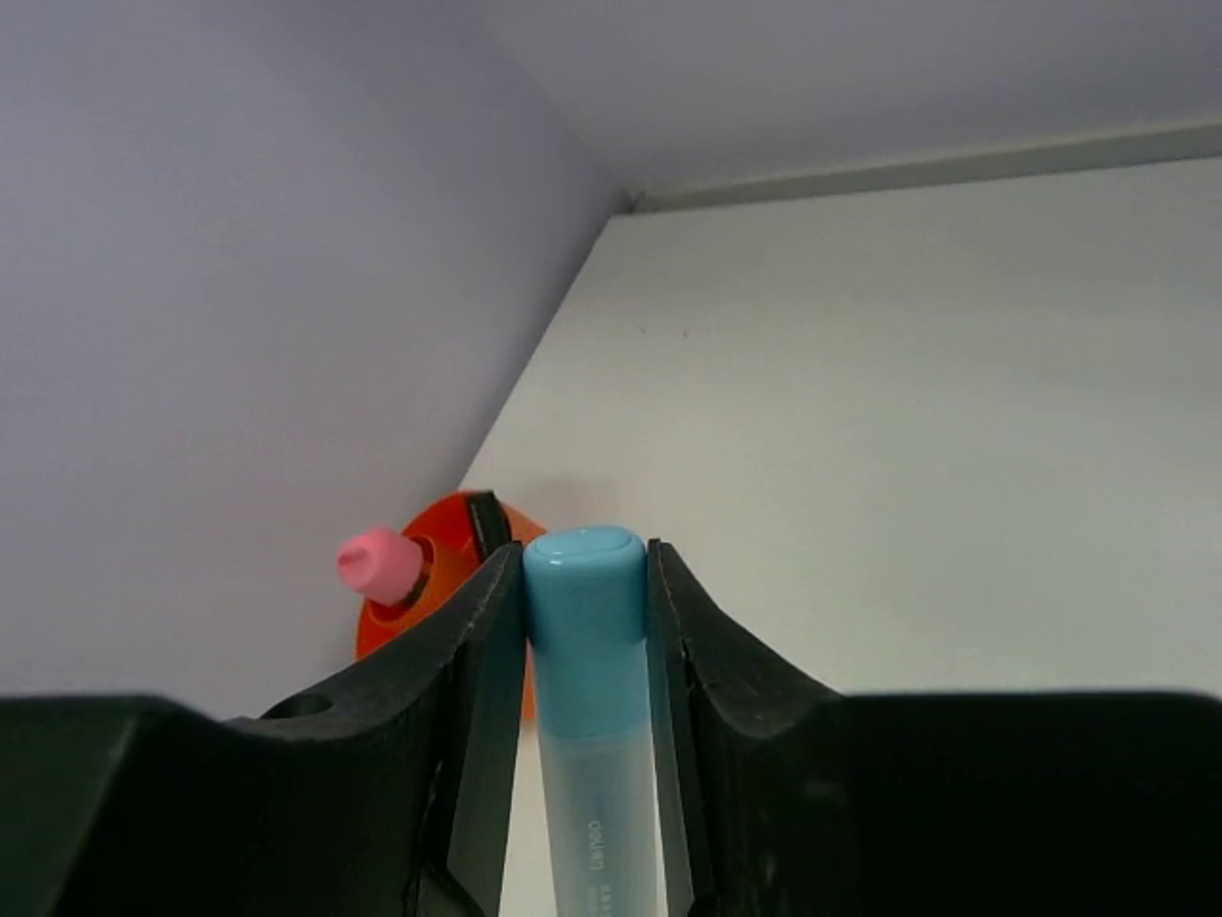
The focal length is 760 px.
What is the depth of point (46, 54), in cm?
47.6
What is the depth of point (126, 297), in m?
0.524
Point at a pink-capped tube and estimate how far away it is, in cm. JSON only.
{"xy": [384, 562], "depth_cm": 43.9}
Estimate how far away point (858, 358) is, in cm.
48.8
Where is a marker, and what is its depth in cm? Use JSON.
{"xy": [587, 633], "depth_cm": 14.1}
